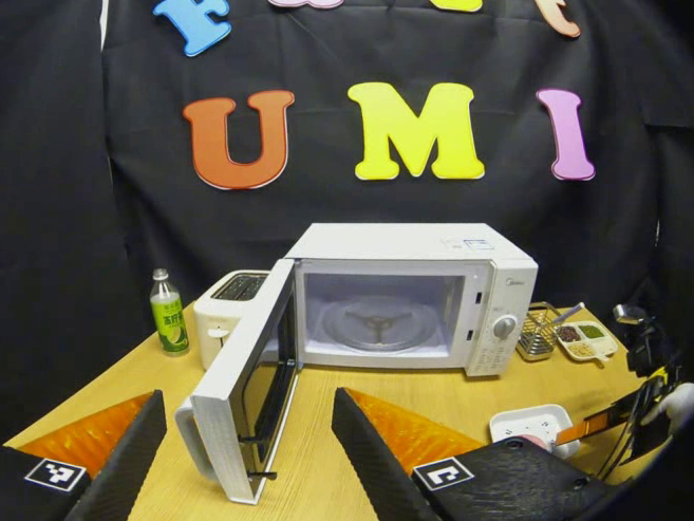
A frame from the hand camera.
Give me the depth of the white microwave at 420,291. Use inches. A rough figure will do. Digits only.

29

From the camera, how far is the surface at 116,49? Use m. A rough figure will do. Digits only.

0.65

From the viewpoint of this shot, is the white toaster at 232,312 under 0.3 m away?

no

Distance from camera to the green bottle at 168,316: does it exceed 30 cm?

yes

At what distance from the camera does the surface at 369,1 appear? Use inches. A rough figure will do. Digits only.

27

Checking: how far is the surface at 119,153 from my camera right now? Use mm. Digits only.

736

